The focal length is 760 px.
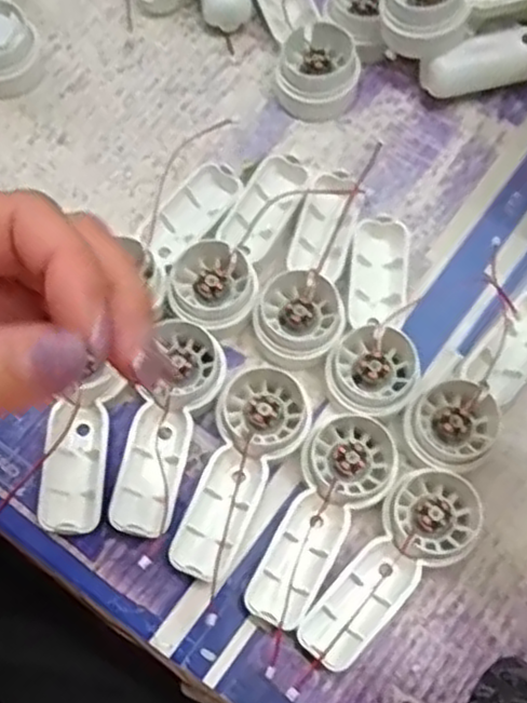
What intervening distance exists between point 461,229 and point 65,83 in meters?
0.250

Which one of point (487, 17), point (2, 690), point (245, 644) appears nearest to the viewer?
point (245, 644)

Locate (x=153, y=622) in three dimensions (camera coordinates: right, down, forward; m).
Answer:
(-0.054, 0.133, 0.352)

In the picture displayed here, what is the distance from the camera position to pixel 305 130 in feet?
1.544

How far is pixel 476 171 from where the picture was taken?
0.460 meters

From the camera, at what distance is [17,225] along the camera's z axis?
0.639 ft

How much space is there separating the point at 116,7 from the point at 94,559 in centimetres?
34.3

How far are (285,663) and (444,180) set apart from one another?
0.284m

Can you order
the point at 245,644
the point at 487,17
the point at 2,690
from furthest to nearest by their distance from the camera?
the point at 487,17, the point at 2,690, the point at 245,644

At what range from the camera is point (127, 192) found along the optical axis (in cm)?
45.6

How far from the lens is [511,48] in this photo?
456 millimetres

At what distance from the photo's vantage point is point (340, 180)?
441mm

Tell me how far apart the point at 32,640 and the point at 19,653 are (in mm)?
16

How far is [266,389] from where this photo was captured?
393 millimetres

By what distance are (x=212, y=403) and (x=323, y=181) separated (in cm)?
14.2

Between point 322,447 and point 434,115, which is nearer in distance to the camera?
point 322,447

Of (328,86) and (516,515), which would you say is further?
(328,86)

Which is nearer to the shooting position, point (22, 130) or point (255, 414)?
point (255, 414)

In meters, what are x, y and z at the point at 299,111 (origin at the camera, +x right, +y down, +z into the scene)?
(0.020, -0.136, 0.474)

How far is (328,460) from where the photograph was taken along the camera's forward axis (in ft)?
1.228

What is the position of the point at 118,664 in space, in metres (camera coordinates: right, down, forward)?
(-0.092, 0.197, 0.448)

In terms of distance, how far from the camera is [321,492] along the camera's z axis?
0.368 metres

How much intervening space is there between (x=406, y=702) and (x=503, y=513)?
0.354 feet
